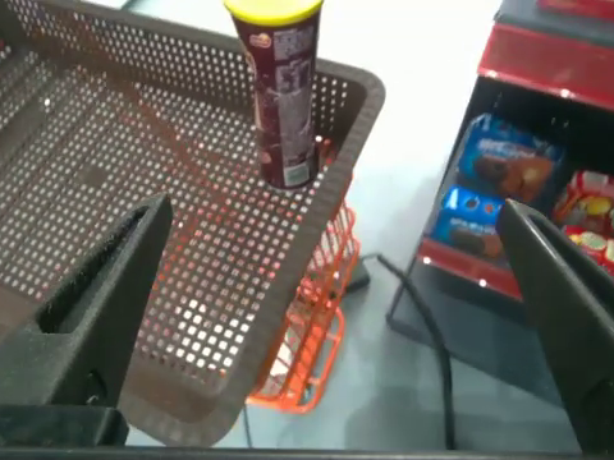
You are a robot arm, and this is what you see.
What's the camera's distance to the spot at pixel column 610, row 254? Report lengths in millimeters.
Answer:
573 mm.
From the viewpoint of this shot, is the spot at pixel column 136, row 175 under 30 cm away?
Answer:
No.
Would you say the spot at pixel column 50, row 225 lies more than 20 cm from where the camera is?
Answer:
Yes.
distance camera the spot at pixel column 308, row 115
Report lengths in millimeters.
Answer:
331 mm.
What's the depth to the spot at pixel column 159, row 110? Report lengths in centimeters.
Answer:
48.5 cm.
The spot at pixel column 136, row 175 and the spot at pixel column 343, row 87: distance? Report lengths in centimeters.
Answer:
23.8 cm.
